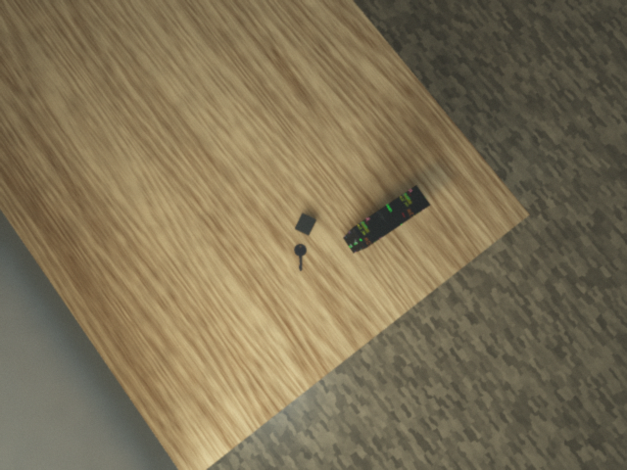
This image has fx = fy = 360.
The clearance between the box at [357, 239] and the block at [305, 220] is 0.068 metres.
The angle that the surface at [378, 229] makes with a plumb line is 90°.
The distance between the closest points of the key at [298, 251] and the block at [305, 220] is 0.022 metres.
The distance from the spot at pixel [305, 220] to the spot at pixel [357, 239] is 0.170 metres.
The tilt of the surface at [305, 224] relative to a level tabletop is 1°.
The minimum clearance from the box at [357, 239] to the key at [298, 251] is 0.082 metres.
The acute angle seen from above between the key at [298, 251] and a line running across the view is 80°.
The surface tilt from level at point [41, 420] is 90°.
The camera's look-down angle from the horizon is 84°.
